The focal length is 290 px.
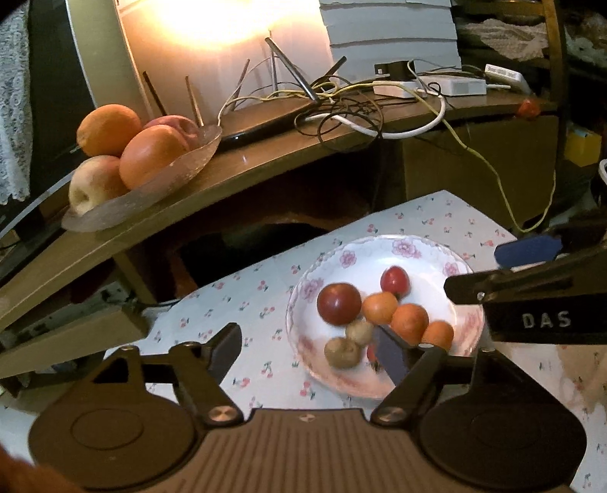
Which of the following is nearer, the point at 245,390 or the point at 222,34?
the point at 245,390

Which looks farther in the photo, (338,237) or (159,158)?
(338,237)

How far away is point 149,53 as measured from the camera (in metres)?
0.42

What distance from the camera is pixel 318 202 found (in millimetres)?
381

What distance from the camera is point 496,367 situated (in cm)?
7.0

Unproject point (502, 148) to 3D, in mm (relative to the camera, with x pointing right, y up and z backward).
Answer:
(303, 154, -340)

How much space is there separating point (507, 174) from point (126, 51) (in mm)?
625

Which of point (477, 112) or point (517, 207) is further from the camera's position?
point (517, 207)

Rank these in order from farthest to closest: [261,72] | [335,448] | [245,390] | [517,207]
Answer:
[261,72] → [517,207] → [245,390] → [335,448]

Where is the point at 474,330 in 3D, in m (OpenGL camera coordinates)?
(0.124, -0.059, -0.173)

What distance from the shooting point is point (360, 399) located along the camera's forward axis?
0.606 ft

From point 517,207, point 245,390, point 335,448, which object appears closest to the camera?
point 335,448

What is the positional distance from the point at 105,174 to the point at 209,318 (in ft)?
0.62

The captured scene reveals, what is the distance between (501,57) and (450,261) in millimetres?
562

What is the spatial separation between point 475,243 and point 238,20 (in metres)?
0.59

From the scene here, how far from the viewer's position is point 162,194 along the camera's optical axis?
9.66 inches

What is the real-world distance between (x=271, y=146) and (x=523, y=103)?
39.9 centimetres

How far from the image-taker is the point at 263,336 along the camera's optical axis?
0.25 m

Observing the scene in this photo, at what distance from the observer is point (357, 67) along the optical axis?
1.670ft

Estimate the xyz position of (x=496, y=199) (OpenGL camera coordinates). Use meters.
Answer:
(0.309, 0.081, -0.378)

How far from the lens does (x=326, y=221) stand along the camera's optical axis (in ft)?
1.21

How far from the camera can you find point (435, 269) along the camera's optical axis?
23.9 cm

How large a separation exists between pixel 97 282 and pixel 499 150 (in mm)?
600
